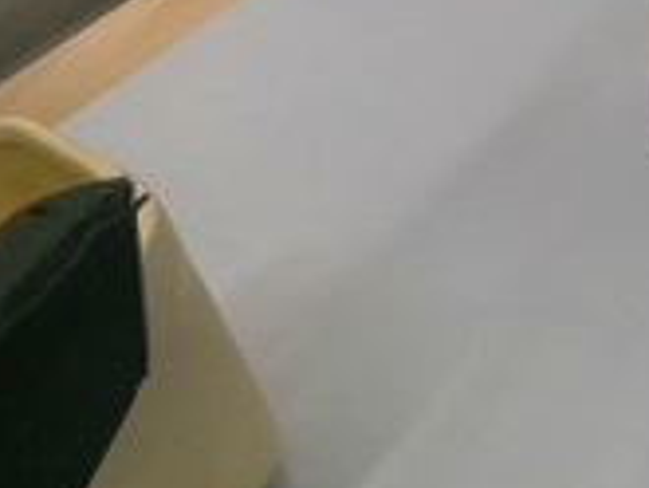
Is the surface at x=493, y=49 nearer the camera than the surface at x=371, y=289, or is it the reverse?
Answer:
The surface at x=371, y=289 sits closer.
Compute the depth of the cream cup @ x=167, y=446 in camera coordinates.
Answer:
I'd estimate 21.1cm.
distance from the cream cup @ x=167, y=446 to the surface at x=155, y=45?
Answer:
About 31.3cm, straight-line.
How far apart are the surface at x=584, y=419 and the surface at x=493, y=49 in real space, point to point?
Answer:
~18.7cm
